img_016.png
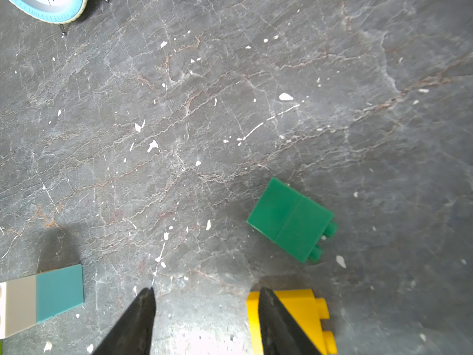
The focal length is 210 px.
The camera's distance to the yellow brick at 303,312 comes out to 119 millimeters.
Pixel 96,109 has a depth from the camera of 193 millimeters.
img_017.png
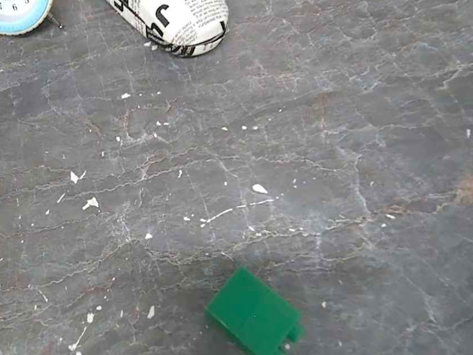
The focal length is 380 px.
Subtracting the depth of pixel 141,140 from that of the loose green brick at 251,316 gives -66 millimeters.
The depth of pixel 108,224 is 235 millimeters.
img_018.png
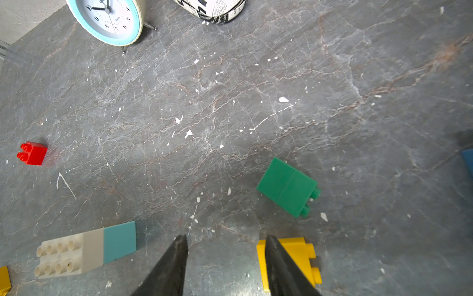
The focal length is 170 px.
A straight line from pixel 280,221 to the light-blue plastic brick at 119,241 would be 172 millimeters long.
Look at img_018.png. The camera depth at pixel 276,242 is 84 millimeters.
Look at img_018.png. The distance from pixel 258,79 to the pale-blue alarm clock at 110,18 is 217 millimeters.
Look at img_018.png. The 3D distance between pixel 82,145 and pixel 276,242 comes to 318 millimeters.
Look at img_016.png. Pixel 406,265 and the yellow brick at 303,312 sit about 61 millimeters from each other.
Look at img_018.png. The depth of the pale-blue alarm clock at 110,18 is 222 millimeters.
